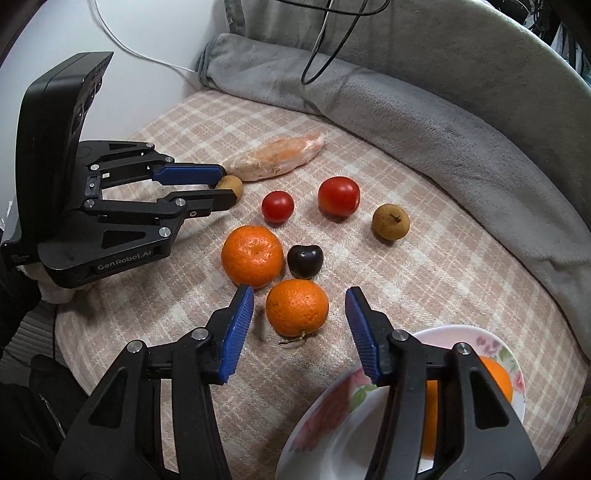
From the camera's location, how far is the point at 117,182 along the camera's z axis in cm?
13.0

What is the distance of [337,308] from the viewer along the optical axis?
0.478 ft

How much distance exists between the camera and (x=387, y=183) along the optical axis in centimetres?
19.9

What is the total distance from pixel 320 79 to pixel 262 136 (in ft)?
0.314

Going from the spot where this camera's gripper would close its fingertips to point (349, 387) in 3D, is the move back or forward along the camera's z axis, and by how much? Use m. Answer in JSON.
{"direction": "back", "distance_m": 0.035}

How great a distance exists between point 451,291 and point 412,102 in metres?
0.173

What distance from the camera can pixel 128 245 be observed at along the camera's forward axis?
9.5cm

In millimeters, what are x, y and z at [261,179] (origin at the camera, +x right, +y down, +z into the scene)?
(-33, -49, 204)

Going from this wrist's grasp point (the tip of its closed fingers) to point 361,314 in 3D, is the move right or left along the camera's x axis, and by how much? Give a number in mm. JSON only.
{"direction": "right", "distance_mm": 27}

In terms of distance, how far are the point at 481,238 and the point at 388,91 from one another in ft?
0.557

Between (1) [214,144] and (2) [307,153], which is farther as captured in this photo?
(1) [214,144]

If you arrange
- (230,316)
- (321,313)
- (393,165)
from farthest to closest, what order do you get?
(393,165) > (321,313) > (230,316)

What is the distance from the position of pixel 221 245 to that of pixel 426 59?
0.871ft

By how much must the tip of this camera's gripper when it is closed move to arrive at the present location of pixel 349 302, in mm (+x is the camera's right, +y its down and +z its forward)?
(26, 0, -17)

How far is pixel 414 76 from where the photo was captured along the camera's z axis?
0.175 meters

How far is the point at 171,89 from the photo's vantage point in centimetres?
29.6

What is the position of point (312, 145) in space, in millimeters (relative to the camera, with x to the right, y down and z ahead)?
(14, -81, 200)

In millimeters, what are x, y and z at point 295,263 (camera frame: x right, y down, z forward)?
(-1, 20, 148)

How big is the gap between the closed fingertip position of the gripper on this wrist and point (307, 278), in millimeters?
23

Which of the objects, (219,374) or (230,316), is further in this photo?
(230,316)

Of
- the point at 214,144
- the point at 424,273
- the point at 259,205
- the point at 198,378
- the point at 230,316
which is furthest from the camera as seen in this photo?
the point at 214,144

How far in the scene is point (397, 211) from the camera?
6.01 inches

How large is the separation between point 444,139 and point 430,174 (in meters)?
0.040

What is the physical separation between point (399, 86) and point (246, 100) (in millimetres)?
212

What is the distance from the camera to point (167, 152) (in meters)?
0.234

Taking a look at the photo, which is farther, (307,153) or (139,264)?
(307,153)

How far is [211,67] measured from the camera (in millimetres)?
278
